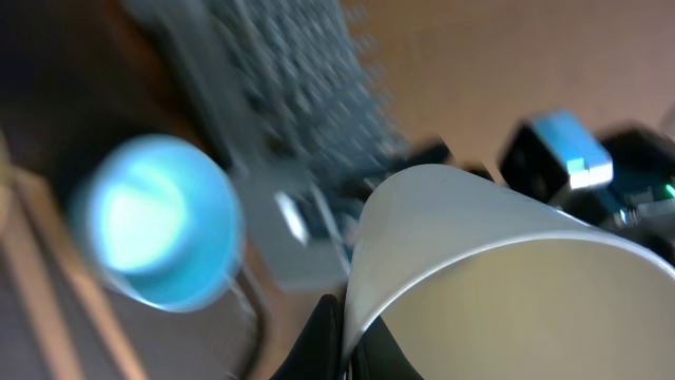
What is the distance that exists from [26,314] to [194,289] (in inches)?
3.71

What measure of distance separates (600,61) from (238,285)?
2.573 ft

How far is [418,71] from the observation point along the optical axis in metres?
0.761

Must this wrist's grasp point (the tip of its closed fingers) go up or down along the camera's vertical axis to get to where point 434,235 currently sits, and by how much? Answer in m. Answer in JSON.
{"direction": "up", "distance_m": 0.023}

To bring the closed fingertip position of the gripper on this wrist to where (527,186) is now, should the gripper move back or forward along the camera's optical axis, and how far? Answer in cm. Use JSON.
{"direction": "forward", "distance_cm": 8.3}

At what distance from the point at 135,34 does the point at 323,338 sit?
323mm

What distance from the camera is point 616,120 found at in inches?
28.51

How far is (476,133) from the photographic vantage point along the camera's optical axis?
794 millimetres

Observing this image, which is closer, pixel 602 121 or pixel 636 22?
pixel 636 22

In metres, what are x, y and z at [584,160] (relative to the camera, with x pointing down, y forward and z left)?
(-0.013, 0.150, -0.108)

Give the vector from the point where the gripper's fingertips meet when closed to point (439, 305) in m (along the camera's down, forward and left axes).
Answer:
(0.013, 0.043, -0.041)

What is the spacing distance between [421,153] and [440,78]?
0.608m

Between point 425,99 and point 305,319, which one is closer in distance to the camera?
point 305,319

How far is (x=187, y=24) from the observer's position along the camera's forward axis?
0.282 meters

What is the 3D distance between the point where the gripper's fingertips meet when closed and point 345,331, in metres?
0.023

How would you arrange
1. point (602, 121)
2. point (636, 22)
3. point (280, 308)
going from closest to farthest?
point (280, 308) < point (636, 22) < point (602, 121)

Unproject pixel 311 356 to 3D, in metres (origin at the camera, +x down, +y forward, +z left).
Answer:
(0.031, 0.063, 0.005)

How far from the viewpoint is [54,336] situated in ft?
0.678

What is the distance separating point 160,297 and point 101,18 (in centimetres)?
21.8

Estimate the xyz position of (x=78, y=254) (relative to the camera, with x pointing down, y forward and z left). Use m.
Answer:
(0.043, 0.225, 0.173)

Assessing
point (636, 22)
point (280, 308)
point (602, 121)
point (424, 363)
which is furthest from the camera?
point (602, 121)

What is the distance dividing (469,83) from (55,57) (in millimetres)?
719

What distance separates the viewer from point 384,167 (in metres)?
0.214

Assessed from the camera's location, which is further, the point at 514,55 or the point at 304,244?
the point at 514,55

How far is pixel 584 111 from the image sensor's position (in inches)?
28.71

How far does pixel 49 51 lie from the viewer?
0.227 m

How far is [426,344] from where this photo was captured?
0.130 meters
